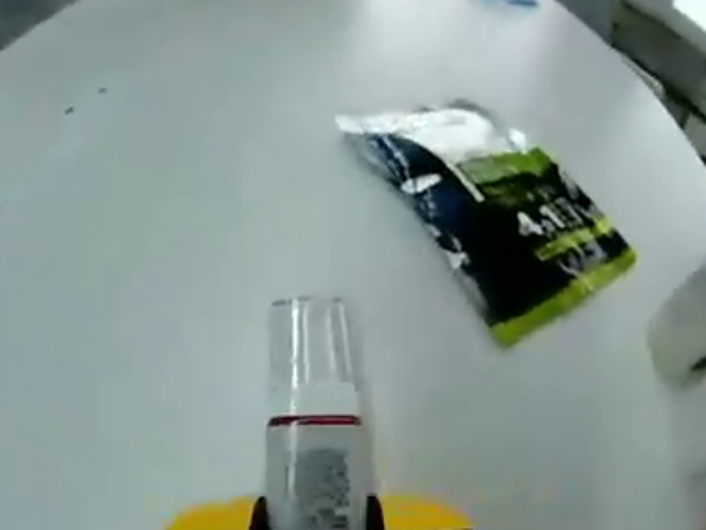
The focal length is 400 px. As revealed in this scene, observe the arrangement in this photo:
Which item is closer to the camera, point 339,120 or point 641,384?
point 641,384

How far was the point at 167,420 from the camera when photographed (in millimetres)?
126

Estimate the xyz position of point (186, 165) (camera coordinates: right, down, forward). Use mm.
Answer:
(-94, -60, 211)

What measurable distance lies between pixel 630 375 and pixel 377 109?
21.7 cm

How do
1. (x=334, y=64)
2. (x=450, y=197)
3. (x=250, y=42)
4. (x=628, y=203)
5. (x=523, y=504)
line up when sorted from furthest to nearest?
1. (x=250, y=42)
2. (x=334, y=64)
3. (x=628, y=203)
4. (x=450, y=197)
5. (x=523, y=504)

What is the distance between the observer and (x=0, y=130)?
262 millimetres

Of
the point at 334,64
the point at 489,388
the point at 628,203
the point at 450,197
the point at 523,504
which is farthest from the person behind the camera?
the point at 334,64

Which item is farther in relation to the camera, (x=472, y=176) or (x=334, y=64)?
(x=334, y=64)

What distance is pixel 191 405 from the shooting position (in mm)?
131

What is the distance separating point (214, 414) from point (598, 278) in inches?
7.68

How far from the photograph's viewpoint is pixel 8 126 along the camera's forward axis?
0.264m

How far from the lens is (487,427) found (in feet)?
0.442

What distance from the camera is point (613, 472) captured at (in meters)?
0.124

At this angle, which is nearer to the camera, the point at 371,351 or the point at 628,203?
the point at 371,351

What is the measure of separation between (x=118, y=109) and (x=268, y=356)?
0.246m

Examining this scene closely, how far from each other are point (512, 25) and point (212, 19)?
0.389m

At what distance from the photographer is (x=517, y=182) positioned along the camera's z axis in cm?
21.5

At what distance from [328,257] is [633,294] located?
0.168m

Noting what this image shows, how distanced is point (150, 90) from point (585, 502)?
381mm

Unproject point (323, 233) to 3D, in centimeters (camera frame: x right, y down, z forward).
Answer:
(-1.4, -1.5, 18.4)

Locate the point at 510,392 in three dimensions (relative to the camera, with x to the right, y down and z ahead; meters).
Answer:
(0.064, 0.048, 0.144)

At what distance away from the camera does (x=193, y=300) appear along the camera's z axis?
158mm

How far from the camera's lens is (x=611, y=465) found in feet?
0.413
